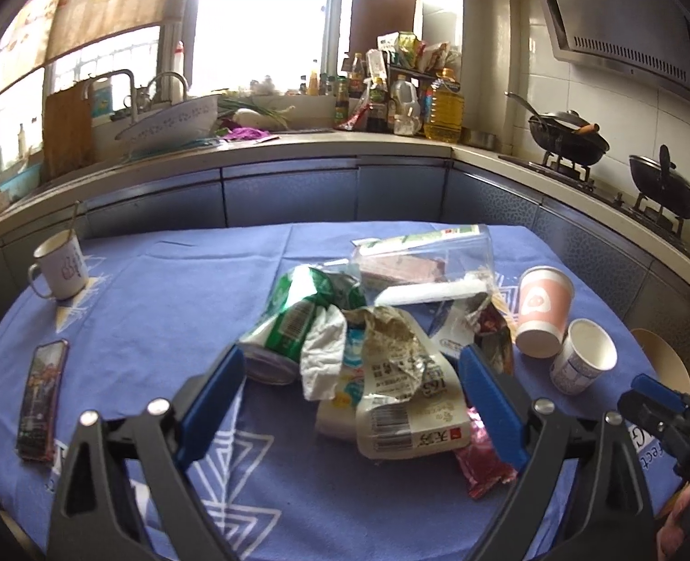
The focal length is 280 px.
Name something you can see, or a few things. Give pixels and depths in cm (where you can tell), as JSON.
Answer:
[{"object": "crumpled white tissue", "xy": [324, 352], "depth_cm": 18.4}, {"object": "counter", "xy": [293, 144], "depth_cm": 65.0}, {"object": "glossy magenta foil wrapper", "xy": [481, 462], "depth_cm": 15.2}, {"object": "crushed green can", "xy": [296, 319], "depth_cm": 20.2}, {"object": "torn cream wrapper", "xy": [405, 398], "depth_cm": 17.4}, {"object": "phone", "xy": [40, 403]}]

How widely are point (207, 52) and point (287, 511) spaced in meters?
1.479

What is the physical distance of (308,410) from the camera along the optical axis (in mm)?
215

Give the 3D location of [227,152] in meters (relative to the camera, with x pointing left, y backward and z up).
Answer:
(0.282, -0.581, 0.304)

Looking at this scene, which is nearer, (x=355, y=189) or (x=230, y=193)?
(x=230, y=193)

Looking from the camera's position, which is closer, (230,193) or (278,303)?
(278,303)

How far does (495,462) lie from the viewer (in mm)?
150

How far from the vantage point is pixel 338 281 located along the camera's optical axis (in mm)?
259

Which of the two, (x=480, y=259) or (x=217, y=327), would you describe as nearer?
(x=480, y=259)

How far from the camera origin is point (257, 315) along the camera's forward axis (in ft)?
0.983

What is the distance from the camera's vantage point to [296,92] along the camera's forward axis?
1.055 meters

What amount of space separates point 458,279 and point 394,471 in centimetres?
17.8

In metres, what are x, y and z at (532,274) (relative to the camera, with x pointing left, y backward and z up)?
(-0.212, -0.269, 0.006)

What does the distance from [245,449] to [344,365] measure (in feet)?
0.346

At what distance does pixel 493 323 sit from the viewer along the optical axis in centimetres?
21.7

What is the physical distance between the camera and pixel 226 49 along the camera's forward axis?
2.824ft

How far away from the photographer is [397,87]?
0.999 metres

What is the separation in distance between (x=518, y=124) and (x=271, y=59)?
3.961 ft
